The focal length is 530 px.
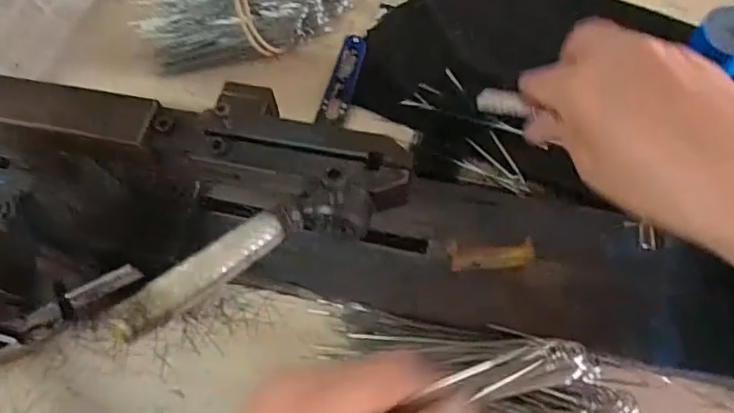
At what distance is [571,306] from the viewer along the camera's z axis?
36.3 centimetres

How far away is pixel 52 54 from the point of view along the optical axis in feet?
1.540

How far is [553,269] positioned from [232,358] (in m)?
0.242

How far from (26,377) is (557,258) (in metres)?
0.398

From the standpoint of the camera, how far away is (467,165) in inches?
17.31

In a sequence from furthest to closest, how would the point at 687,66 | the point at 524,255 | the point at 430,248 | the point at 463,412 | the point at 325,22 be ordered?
the point at 325,22 > the point at 430,248 > the point at 524,255 > the point at 687,66 > the point at 463,412

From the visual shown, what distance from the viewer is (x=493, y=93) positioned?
291 millimetres

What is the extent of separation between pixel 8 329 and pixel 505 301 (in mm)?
317

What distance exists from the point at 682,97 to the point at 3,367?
467mm

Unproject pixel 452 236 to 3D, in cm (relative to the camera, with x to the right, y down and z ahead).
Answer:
(6.2, 2.1, 38.2)

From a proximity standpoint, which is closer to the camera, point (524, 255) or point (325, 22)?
point (524, 255)

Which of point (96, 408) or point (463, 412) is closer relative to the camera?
point (463, 412)

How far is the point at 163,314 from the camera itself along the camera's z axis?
219mm

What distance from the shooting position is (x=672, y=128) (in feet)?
0.689

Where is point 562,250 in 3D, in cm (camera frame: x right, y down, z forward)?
(13.6, 3.1, 37.0)

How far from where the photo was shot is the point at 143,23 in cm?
48.2

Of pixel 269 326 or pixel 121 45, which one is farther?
pixel 121 45

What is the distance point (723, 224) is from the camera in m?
0.211

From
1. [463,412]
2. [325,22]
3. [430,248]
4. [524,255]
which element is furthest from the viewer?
[325,22]

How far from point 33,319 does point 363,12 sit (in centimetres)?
37.0

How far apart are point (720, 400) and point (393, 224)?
255 millimetres

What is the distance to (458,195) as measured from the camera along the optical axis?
398 mm

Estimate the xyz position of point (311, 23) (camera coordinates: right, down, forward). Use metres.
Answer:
(-0.050, -0.165, 0.478)
